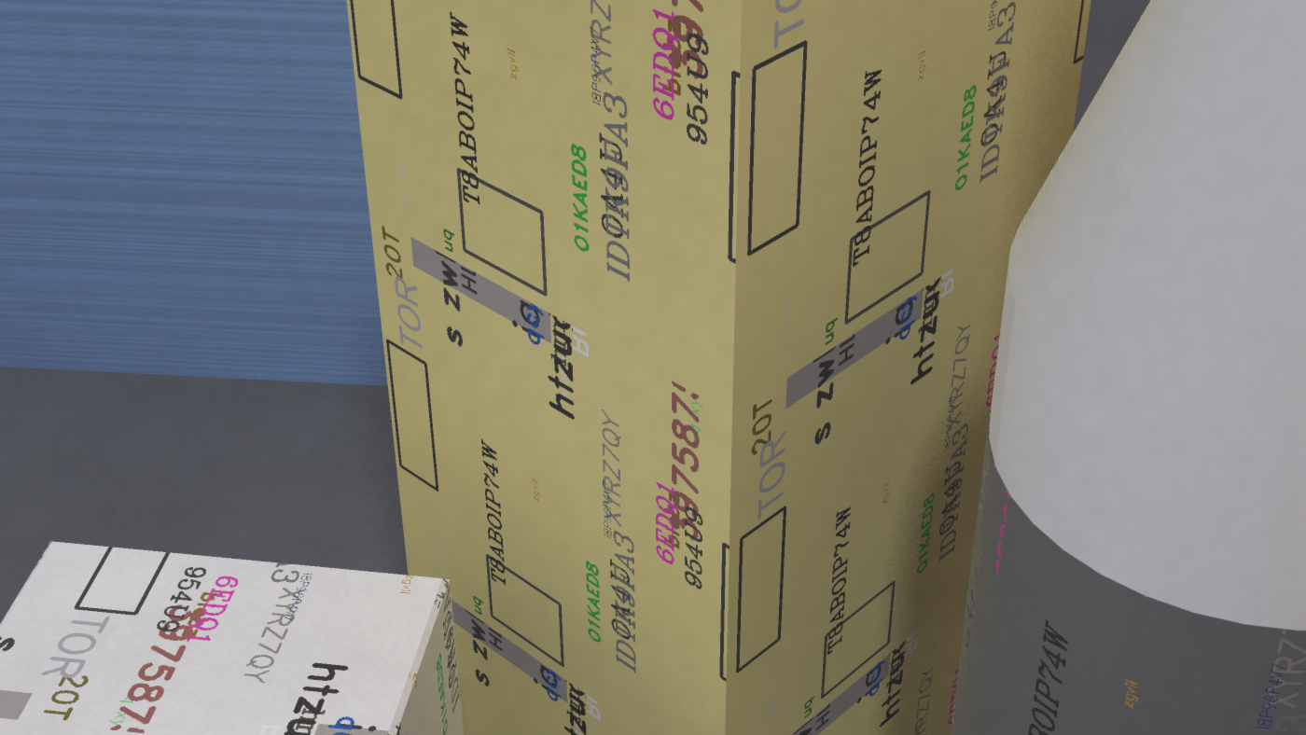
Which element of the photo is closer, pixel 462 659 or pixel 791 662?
pixel 791 662

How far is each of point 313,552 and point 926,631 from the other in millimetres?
139

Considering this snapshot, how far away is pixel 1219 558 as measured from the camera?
7.66 inches

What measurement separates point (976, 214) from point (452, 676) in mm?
99

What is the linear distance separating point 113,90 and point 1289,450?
0.276m

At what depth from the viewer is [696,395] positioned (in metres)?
0.235

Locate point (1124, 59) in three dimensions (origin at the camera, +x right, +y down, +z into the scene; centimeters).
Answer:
(4.8, -3.2, 19.6)

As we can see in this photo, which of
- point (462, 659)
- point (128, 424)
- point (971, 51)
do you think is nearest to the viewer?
point (971, 51)

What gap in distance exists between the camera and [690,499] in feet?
0.803

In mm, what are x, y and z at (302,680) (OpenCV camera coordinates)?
(-46, 41, 250)

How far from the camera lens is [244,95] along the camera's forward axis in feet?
1.275

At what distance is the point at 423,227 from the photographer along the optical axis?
0.857 ft

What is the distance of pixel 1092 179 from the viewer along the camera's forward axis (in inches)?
7.71

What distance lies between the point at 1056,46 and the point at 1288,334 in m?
0.082

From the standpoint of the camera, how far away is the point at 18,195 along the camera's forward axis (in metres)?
0.408

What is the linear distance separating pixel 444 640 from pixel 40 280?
0.194m

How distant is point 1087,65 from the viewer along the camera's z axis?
555mm

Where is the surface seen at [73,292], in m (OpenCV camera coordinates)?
(-0.128, -0.017, 0.421)

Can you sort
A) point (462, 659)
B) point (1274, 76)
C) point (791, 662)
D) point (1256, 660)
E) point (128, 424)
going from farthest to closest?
point (128, 424), point (462, 659), point (791, 662), point (1256, 660), point (1274, 76)

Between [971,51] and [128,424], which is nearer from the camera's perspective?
[971,51]

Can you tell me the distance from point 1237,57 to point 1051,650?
0.235 ft

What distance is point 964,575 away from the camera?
301 mm

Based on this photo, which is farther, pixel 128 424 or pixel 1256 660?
pixel 128 424
